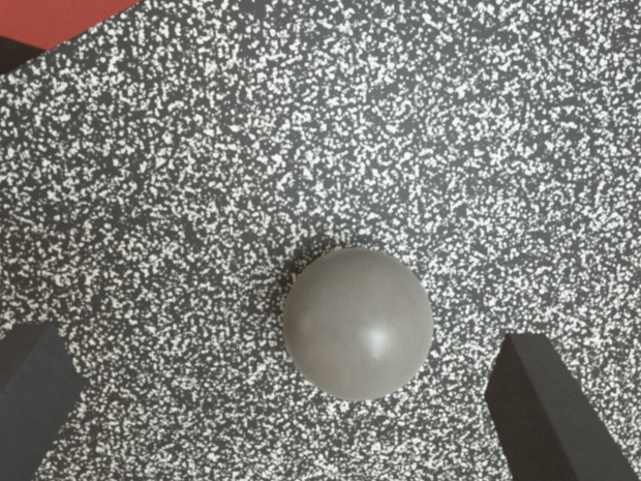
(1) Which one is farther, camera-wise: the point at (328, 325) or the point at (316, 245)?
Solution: point at (316, 245)
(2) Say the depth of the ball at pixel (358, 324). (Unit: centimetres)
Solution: 16.9
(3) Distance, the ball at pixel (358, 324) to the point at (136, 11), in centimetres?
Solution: 17.1
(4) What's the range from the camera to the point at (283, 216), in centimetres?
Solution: 22.4
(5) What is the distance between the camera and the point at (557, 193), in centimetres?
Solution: 23.7
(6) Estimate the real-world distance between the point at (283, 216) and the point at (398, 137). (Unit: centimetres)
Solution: 7.3
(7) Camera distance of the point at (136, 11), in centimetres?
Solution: 19.0
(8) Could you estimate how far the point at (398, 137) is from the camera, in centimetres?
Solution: 21.9
